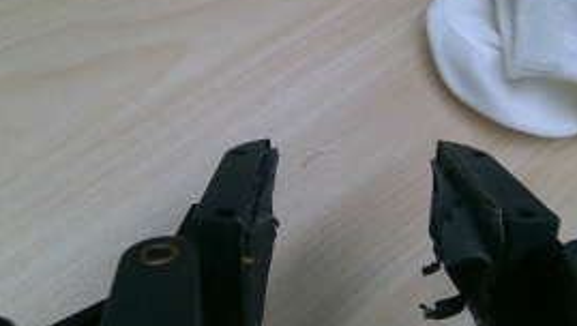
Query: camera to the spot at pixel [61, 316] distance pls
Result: 0.115 metres
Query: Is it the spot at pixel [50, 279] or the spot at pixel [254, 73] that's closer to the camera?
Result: the spot at pixel [50, 279]
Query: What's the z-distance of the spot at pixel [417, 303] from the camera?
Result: 0.124 metres
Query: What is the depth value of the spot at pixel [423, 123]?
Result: 0.155 metres
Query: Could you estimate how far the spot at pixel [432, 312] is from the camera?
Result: 0.117 metres
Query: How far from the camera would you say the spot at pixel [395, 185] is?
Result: 0.142 metres
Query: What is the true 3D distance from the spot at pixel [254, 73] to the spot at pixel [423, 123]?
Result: 0.059 metres
